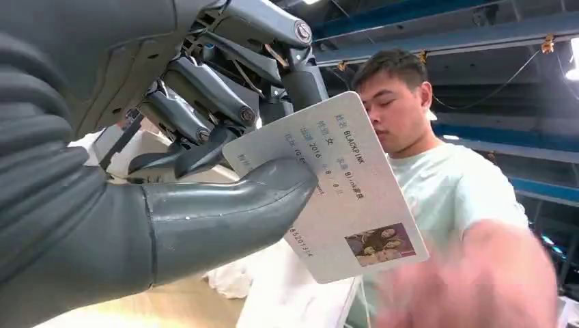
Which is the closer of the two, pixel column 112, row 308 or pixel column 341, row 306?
pixel column 112, row 308
